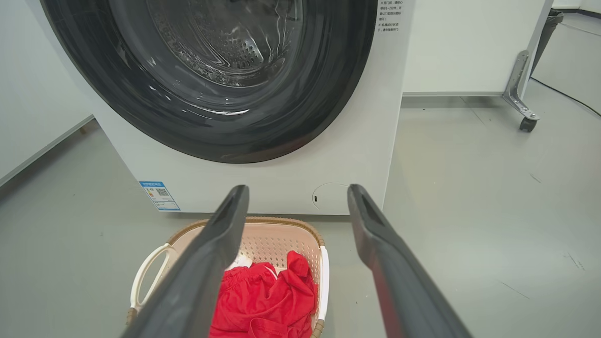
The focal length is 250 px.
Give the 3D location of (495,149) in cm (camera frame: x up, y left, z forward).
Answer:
(6.5, -65.2, 80.6)

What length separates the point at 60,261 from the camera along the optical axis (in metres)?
0.68

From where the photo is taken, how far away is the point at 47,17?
38.6 centimetres

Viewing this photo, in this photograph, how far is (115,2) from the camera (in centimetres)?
40.2

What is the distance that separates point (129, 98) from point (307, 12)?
1.131 ft

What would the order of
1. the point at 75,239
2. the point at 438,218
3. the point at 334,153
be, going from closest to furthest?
the point at 334,153
the point at 438,218
the point at 75,239

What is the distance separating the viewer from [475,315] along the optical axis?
0.42 metres

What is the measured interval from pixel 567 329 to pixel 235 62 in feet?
2.46

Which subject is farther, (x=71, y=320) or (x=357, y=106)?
(x=71, y=320)

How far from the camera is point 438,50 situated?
0.91 m

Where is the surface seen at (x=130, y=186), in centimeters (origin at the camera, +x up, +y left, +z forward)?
(-6.4, 63.9, 94.1)

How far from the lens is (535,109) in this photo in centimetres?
98.7

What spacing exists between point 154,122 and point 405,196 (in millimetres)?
630

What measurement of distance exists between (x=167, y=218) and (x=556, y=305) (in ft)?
3.16

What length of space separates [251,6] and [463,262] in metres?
0.63

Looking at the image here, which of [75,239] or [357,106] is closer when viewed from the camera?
[357,106]

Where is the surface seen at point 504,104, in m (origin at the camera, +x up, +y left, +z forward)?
(0.281, -0.884, 1.045)

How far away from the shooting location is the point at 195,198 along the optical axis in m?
0.62

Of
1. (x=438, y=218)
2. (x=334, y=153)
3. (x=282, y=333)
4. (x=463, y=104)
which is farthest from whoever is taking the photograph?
(x=463, y=104)

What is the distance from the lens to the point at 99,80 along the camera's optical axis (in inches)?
17.11

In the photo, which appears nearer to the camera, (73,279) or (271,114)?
(271,114)

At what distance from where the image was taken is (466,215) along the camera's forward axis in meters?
0.60

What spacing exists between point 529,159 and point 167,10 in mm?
1021
